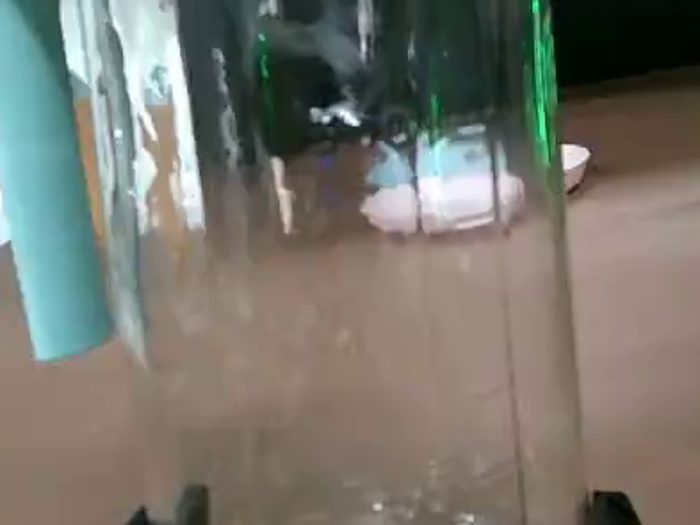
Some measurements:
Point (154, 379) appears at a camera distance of 124 mm.
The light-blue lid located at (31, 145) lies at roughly 168 mm from the camera.
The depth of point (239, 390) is 122 mm.
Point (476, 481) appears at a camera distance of 128 mm.
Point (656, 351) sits 254 mm from the camera.
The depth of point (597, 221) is 426 mm.
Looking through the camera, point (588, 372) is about 251 mm away.
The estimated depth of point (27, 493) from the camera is 260 mm.
